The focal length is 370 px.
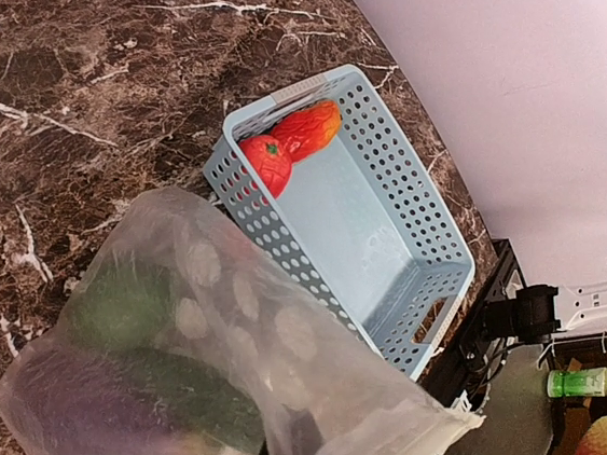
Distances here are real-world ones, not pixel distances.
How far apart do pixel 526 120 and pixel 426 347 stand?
482 millimetres

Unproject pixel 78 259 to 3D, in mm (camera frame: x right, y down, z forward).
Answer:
(-184, 26, 263)

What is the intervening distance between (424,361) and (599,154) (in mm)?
514

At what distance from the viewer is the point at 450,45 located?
1.976 ft

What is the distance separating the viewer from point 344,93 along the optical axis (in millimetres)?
425

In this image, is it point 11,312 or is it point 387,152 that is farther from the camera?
point 387,152

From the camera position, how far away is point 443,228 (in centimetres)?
43.7

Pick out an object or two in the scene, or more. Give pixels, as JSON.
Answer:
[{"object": "purple eggplant", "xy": [90, 412]}, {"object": "green cucumber", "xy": [181, 386]}, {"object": "dotted bag", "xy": [274, 336]}]

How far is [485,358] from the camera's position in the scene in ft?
1.77

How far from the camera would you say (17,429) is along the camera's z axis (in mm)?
188

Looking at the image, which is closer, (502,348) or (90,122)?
(90,122)

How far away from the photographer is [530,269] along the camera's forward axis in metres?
0.70

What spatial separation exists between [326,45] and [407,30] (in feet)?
0.79

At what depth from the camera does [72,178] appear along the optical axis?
0.900 ft

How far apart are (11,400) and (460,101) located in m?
0.79

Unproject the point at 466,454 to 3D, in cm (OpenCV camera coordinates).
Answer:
(26.3, 35.7, 47.2)

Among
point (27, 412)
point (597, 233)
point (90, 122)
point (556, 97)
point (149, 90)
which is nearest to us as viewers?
point (27, 412)

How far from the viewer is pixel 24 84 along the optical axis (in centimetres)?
25.9
